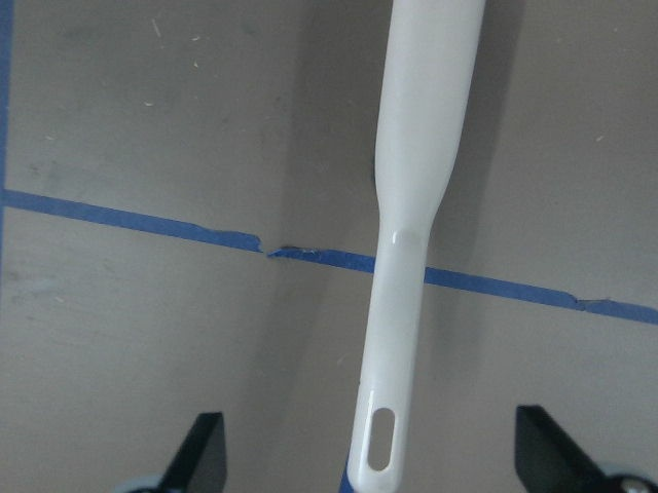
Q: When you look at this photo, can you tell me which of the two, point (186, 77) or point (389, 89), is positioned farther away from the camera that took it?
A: point (186, 77)
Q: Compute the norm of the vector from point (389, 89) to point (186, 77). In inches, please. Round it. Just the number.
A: 5
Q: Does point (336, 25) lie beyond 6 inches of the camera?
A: Yes
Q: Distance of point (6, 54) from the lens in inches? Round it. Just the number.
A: 10
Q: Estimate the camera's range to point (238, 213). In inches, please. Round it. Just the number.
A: 11
